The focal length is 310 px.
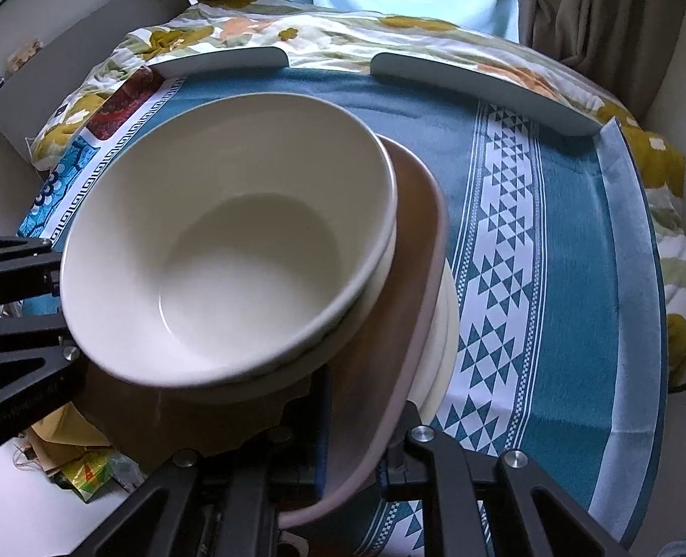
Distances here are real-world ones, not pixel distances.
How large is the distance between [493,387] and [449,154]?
0.548 ft

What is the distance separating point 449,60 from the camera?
1.916 feet

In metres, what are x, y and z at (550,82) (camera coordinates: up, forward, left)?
(0.526, 0.555, -0.539)

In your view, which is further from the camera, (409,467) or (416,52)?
(416,52)

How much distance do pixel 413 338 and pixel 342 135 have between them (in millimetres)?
68

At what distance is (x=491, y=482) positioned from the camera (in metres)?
0.058

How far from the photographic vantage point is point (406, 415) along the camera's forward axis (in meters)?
0.079

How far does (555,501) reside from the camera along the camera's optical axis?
4.4 centimetres

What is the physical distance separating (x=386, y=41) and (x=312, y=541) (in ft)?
2.984

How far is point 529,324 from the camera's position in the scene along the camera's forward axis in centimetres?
15.7

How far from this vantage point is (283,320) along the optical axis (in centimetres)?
9.7

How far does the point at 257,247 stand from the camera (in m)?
0.109

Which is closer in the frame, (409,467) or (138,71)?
(409,467)

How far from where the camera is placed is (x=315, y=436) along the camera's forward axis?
7.0 centimetres

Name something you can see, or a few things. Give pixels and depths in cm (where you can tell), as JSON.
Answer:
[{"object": "white bowls", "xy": [226, 255], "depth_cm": 10.9}, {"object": "floor", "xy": [24, 520]}, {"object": "flowered cloth", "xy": [296, 30], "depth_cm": 68.2}]

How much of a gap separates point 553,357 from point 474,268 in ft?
0.239

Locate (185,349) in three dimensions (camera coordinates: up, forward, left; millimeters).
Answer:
(-23, 92, 53)
